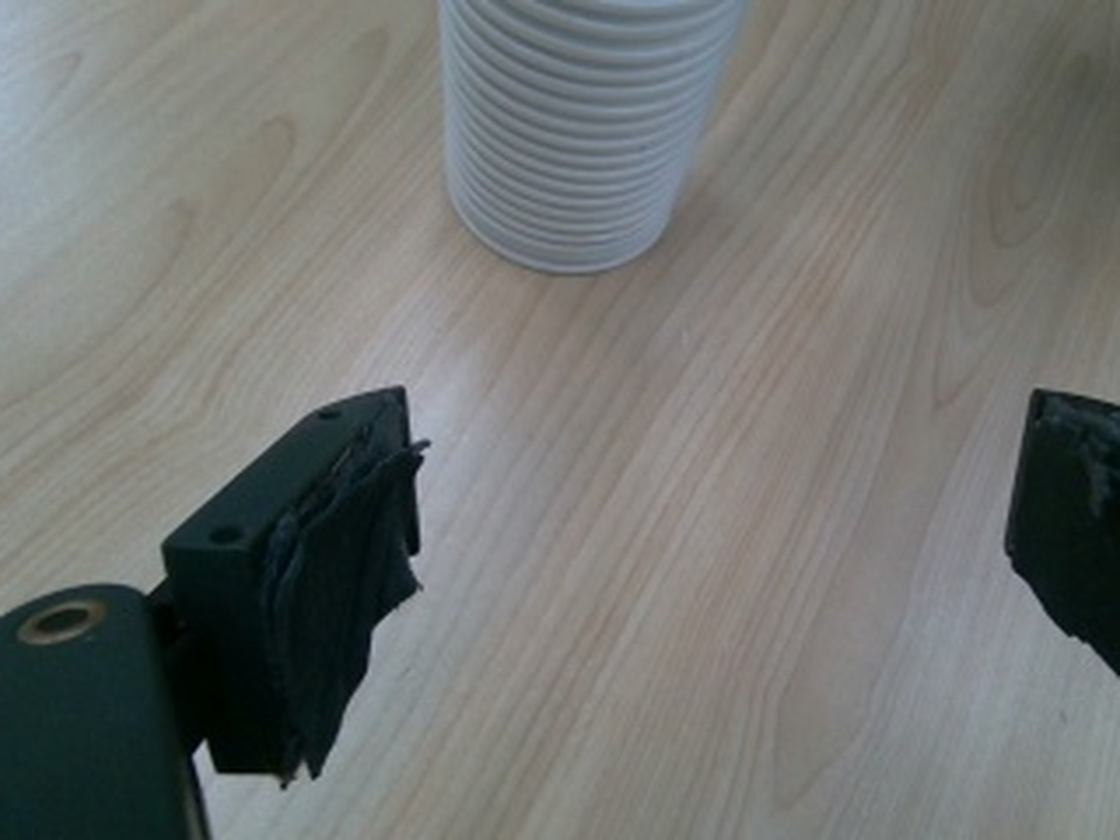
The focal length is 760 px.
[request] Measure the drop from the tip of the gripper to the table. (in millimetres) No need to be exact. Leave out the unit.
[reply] 92
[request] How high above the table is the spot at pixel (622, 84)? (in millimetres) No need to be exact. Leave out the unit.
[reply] 73
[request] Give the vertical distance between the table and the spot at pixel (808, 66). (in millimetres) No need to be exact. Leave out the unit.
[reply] 0
